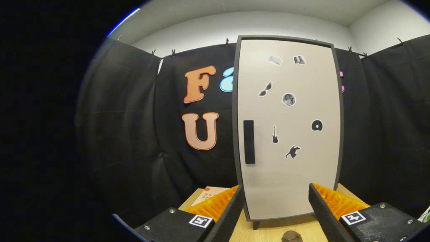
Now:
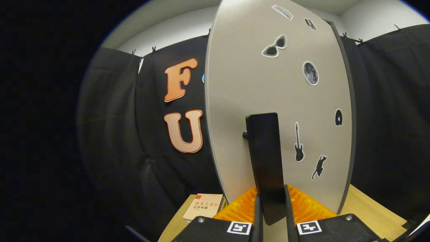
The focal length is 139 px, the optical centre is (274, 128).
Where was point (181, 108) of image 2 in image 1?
[199, 109]
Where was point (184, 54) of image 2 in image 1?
[203, 60]
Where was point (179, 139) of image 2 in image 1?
[195, 137]
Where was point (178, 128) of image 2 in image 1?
[195, 127]
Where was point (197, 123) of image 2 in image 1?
[213, 124]
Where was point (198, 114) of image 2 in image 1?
[214, 116]
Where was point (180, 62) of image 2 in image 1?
[199, 68]
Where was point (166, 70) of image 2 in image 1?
[186, 74]
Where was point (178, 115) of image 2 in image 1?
[195, 116]
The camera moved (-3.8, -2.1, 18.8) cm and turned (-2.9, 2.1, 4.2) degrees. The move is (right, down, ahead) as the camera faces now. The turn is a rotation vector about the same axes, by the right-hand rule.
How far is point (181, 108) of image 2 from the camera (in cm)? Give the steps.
Match in image 1: (199, 109)
Lens distortion: too large to triangulate
Depth by eye: about 62.5 cm
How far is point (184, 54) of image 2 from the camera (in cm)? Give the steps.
Match in image 1: (203, 60)
Lens distortion: too large to triangulate
Depth by eye: about 60.1 cm
